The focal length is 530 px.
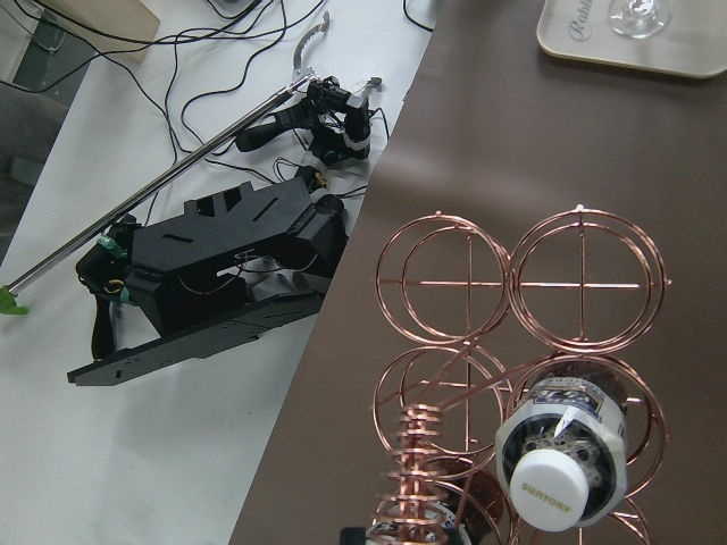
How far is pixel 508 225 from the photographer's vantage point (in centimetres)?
61.7

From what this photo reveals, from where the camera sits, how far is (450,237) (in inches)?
24.94

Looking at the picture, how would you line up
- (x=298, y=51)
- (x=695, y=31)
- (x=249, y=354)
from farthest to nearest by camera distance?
(x=298, y=51)
(x=249, y=354)
(x=695, y=31)

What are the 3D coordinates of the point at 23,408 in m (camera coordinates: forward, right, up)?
(0.885, -0.573, -0.223)

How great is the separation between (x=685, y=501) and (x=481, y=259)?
31.6 cm

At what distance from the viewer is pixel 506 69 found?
0.655 metres

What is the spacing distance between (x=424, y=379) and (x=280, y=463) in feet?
0.672

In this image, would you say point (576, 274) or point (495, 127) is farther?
point (495, 127)

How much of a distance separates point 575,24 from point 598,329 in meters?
0.370

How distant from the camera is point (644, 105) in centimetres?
59.7

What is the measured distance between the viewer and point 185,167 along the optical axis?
834 mm

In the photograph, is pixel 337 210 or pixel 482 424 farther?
pixel 337 210

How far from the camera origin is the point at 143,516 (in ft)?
2.556

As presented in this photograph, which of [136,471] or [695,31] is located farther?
[136,471]

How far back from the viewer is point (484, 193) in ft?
2.073

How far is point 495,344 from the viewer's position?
596mm

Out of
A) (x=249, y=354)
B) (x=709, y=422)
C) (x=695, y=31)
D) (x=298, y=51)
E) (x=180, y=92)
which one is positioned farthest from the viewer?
(x=180, y=92)

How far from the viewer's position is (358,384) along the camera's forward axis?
2.068 ft

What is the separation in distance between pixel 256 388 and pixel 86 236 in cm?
36.7

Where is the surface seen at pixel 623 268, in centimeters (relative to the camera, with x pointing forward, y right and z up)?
(57.2, 28.0, 0.8)

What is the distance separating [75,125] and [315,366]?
68.6 cm

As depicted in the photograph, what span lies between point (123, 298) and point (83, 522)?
1.165 ft

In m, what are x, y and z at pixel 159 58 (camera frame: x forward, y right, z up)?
(0.944, -0.366, 0.389)
